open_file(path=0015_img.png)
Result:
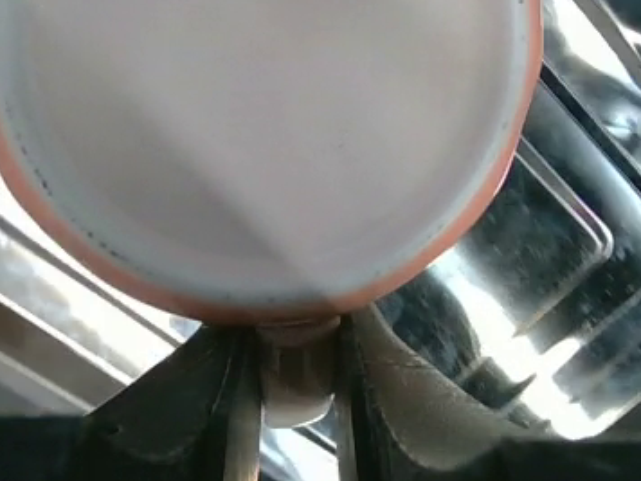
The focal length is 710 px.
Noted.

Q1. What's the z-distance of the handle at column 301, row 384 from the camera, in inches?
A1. 4.9 inches.

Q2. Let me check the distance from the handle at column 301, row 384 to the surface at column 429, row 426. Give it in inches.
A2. 2.0 inches.

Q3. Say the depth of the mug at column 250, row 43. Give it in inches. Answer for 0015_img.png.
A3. 3.3 inches.

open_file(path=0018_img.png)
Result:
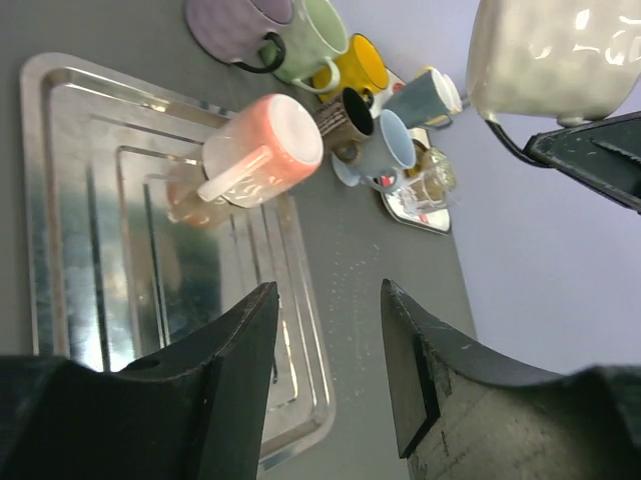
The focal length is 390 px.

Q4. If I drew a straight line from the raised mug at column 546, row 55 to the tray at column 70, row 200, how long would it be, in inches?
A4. 12.8 inches.

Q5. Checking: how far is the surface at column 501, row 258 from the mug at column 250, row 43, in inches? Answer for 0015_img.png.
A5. 7.4 inches.

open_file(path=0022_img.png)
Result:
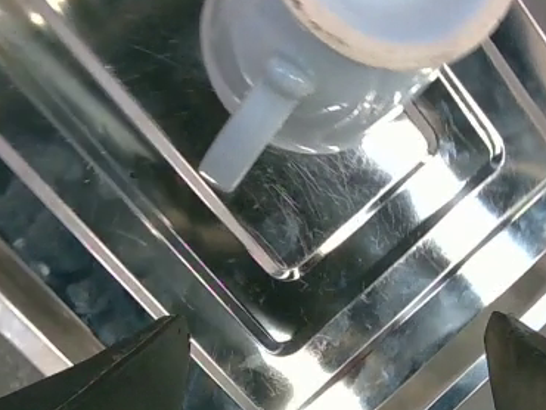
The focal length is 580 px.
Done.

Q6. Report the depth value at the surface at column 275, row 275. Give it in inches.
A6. 9.1 inches.

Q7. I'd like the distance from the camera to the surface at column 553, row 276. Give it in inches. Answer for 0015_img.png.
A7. 10.3 inches.

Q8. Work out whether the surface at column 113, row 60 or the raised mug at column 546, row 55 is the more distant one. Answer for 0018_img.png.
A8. The surface at column 113, row 60.

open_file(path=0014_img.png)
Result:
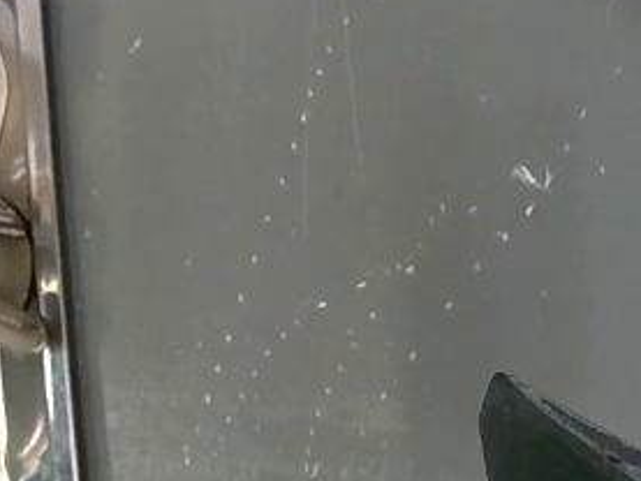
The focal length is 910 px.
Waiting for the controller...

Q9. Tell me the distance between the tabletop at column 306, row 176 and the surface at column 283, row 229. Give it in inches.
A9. 0.8 inches.

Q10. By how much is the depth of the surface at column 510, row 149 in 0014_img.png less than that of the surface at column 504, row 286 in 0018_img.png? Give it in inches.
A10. 20.0 inches.

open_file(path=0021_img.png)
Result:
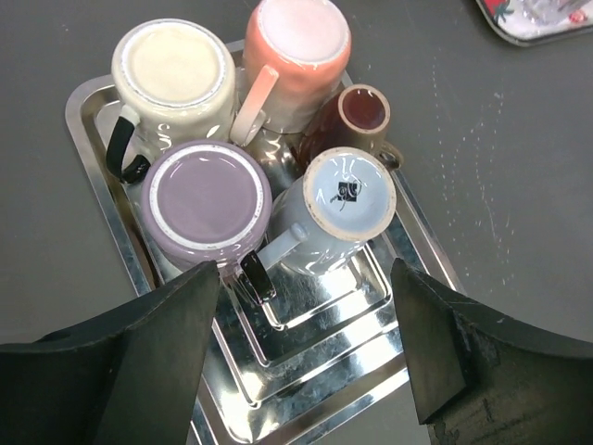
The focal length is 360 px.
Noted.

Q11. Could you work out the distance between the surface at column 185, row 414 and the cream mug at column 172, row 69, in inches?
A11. 8.6 inches.

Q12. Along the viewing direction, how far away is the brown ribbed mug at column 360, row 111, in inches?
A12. 10.6 inches.

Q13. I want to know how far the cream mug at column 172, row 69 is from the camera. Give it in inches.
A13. 9.6 inches.

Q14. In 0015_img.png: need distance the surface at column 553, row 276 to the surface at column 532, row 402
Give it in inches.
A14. 2.3 inches.

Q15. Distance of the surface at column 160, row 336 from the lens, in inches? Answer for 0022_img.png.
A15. 5.1 inches.

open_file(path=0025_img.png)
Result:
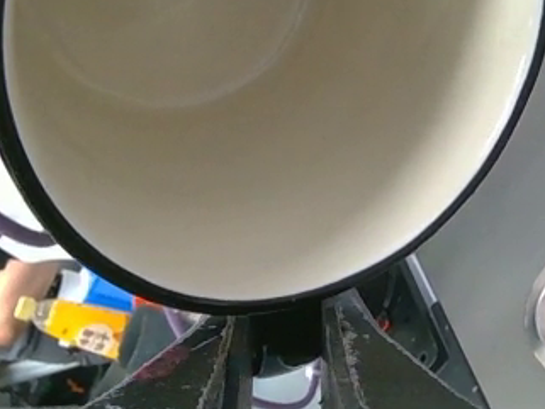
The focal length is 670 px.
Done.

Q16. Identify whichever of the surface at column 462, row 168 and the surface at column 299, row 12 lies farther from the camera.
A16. The surface at column 299, row 12.

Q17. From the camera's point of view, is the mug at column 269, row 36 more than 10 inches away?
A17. No.

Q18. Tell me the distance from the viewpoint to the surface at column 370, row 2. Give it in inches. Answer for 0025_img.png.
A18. 5.5 inches.

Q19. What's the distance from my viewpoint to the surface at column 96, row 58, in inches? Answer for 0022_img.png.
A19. 8.7 inches.

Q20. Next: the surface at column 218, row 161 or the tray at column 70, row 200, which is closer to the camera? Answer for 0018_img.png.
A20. The tray at column 70, row 200.

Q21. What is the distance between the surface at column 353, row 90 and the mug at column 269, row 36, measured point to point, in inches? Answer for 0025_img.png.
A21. 0.9 inches.

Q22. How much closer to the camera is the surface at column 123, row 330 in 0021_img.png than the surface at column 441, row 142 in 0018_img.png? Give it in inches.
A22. 35.3 inches.

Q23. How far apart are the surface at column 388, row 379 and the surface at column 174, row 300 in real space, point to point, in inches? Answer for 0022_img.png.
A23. 3.8 inches.

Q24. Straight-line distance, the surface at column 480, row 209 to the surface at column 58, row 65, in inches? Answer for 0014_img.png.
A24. 7.2 inches.

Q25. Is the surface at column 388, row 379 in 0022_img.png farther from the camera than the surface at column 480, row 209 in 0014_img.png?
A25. No.

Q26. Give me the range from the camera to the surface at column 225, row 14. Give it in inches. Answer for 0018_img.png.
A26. 15.5 inches.

